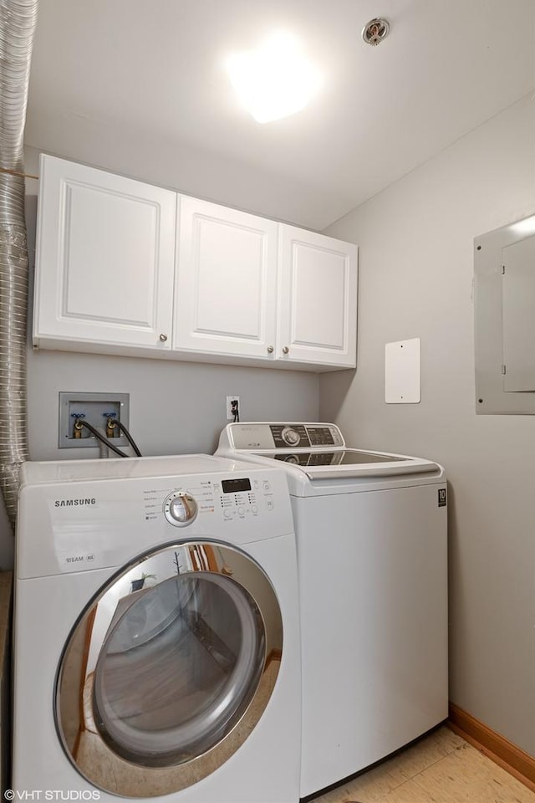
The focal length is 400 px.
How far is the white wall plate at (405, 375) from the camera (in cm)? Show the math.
Edge pixels: (403, 340), (402, 404)
Actual span ≈ 29.6 cm
Apparent span = √((403 − 402)² + (404 − 340)²) = 64 px
Depth = focal length × actual span / apparent span = 400 × 29.6 / 64 = 185.0 cm
